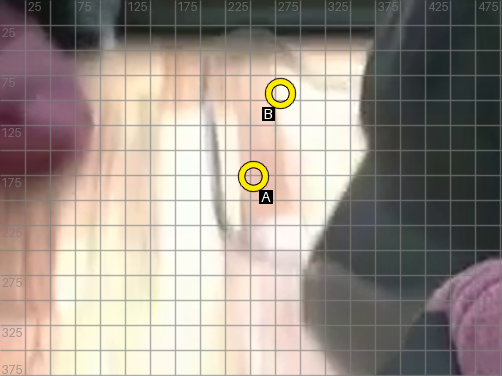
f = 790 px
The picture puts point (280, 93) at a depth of 567mm.
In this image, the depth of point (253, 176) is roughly 484mm.
